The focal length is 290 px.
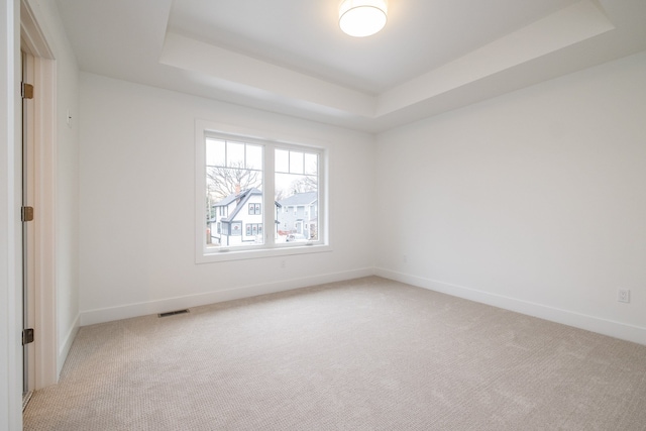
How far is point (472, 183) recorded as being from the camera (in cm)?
382

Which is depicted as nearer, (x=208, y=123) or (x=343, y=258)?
(x=208, y=123)

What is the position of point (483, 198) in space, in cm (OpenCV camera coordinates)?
(204, -22, 371)

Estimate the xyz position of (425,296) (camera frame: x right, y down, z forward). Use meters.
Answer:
(1.38, 1.09, 3.93)

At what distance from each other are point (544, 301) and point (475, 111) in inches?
93.5

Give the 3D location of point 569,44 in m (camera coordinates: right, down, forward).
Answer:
(2.07, -1.43, 2.45)

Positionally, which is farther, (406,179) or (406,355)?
(406,179)

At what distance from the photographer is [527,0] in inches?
91.6

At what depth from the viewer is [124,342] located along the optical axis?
2523 millimetres

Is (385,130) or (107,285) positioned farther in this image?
(385,130)

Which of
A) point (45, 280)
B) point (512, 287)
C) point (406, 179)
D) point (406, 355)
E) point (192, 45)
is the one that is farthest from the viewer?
point (406, 179)

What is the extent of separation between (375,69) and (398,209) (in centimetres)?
220

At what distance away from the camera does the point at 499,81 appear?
10.2 ft

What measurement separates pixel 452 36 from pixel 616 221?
231cm

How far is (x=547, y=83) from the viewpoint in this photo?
123 inches

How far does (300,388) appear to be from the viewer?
1.91m

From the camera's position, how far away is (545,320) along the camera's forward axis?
311 centimetres

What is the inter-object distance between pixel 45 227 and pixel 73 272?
91cm

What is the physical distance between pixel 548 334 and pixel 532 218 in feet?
4.00

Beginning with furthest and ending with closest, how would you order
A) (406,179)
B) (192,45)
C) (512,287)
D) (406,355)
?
(406,179)
(512,287)
(192,45)
(406,355)

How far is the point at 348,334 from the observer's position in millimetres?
2730

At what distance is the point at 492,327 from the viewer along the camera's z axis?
2.91 meters

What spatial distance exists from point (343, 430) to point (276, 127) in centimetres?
357
